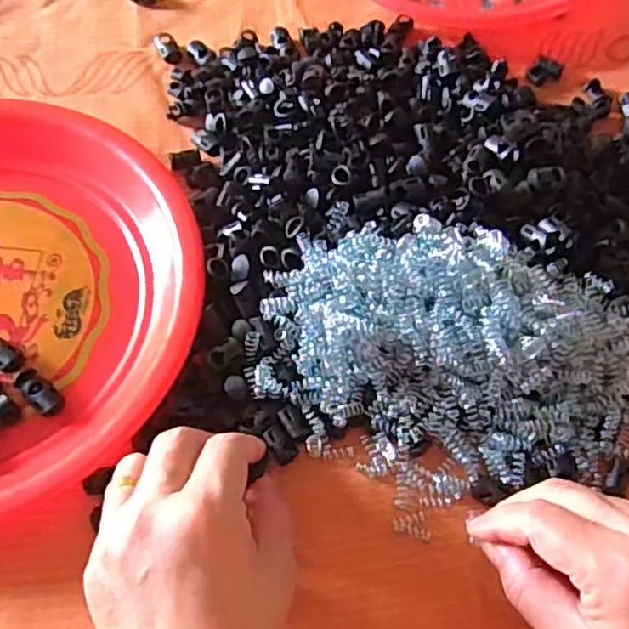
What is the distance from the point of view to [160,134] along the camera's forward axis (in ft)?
1.46

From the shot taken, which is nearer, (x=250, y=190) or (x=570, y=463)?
(x=570, y=463)

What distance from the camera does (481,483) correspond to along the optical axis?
1.068ft

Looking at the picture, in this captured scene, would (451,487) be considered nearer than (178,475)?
No

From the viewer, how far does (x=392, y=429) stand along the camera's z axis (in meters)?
0.33

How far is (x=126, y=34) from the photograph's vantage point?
489mm

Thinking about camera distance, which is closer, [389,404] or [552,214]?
[389,404]

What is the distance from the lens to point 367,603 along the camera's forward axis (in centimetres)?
30.4

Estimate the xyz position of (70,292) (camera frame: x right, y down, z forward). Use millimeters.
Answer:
(-137, -11, 385)

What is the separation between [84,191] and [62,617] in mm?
243

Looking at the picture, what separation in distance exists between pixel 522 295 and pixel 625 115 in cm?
20.2

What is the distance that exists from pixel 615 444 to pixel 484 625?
11.5 centimetres

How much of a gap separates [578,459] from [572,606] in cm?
8.7

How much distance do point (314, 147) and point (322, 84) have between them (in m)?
0.05

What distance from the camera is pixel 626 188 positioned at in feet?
1.30

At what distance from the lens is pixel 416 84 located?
44.4cm

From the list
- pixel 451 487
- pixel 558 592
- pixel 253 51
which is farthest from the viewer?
pixel 253 51

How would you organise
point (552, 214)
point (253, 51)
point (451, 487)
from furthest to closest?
1. point (253, 51)
2. point (552, 214)
3. point (451, 487)

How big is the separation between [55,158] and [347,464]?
0.26 metres

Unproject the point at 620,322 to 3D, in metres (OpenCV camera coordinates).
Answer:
(0.164, 0.005, 0.343)

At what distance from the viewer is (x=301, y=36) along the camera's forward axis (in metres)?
0.48

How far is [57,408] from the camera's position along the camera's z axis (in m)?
0.35

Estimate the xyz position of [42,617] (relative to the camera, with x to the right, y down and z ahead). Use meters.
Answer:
(-0.125, 0.141, 0.304)
